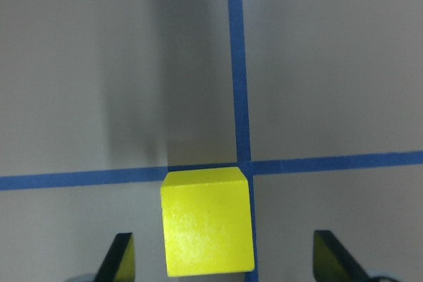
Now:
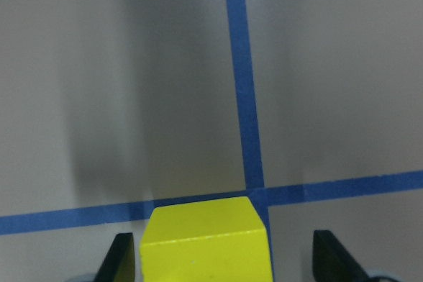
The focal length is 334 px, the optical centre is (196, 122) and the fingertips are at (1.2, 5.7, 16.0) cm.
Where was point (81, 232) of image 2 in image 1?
[112, 188]
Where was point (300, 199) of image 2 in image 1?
[277, 171]
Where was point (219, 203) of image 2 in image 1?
[217, 171]
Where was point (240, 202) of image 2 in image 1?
[232, 169]
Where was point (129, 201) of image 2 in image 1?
[149, 166]
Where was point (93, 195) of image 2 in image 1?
[122, 160]
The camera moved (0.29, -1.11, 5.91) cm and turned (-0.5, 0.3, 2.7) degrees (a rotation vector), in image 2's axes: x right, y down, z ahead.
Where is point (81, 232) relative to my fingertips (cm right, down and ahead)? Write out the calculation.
In image 1: (112, 188)
Lens distortion: small
Corrected for the turn = (112, 188) rotated by (0.5, -0.3, -2.7) degrees = (113, 189)
Parallax in y = 189 - 232 = -43 px
Pixels from centre = 189 - 122 = 67 px
Depth = (focal length · move down - pixels from centre · move ahead) / parallax = (334 · (-1.11) - 67 · 5.91) / (-43) = (-370.74 - 395.97) / (-43) = -766.71 / (-43) = 17.8 cm
Right of the camera = (x - centre x) · depth / focal length = (81 - 196) · 17.8 / 334 = -6.1 cm
Down from the camera = (y - centre y) · depth / focal length = (232 - 122) · 17.8 / 334 = 5.9 cm
Offset = (right, down, depth) - fingertips = (-6.1, 5.9, 17.8) - (1.2, 5.7, 16.0) = (-7.3, 0.2, 1.8) cm
Between the fingers? no
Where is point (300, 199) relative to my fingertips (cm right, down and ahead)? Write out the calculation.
In image 1: (277, 171)
Lens distortion: small
Corrected for the turn = (277, 171) rotated by (0.5, -0.3, -2.7) degrees = (277, 164)
Parallax in y = 164 - 199 = -35 px
Pixels from centre = 164 - 122 = 42 px
Depth = (focal length · move down - pixels from centre · move ahead) / parallax = (334 · (-1.11) - 42 · 5.91) / (-35) = (-370.74 - 248.22) / (-35) = -618.96 / (-35) = 17.7 cm
Right of the camera = (x - centre x) · depth / focal length = (300 - 196) · 17.7 / 334 = 5.5 cm
Down from the camera = (y - centre y) · depth / focal length = (199 - 122) · 17.7 / 334 = 4.1 cm
Offset = (right, down, depth) - fingertips = (5.5, 4.1, 17.7) - (1.2, 5.7, 16.0) = (4.3, -1.6, 1.7) cm
Between the fingers? no
